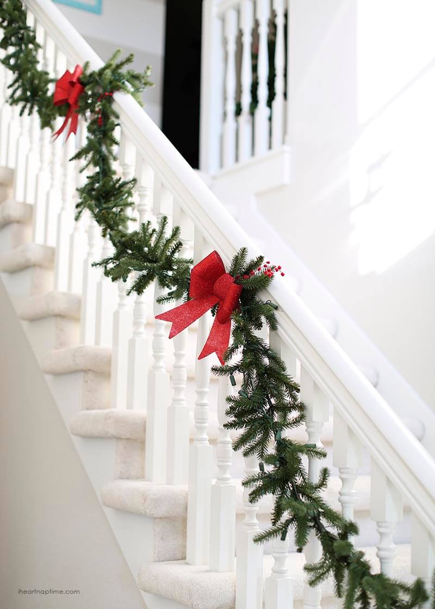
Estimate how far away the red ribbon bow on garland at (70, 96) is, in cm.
236.7
